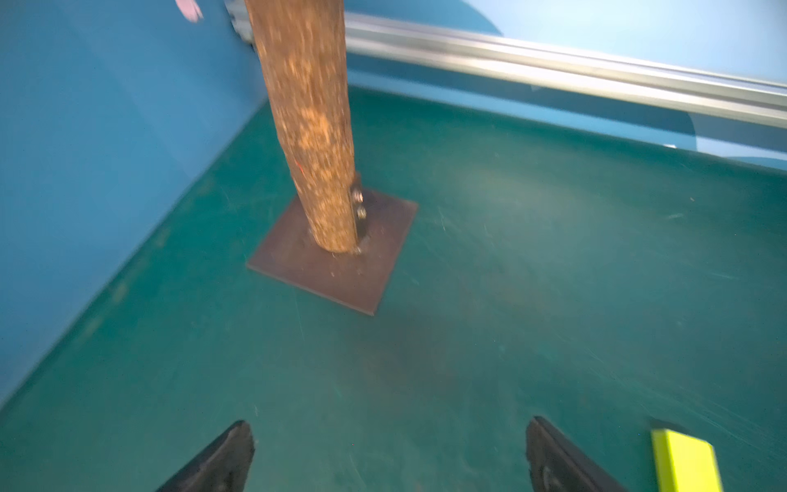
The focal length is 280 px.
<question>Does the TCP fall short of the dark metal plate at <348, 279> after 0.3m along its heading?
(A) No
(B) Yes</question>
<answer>A</answer>
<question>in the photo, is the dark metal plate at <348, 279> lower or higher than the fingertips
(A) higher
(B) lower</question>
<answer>A</answer>
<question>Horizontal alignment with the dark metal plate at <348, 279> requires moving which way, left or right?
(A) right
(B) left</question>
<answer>B</answer>
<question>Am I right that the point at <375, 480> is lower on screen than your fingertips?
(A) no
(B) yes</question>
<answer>B</answer>
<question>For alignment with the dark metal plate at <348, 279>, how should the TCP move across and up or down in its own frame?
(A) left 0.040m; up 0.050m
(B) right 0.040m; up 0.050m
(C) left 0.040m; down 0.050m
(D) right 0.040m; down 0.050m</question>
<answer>C</answer>
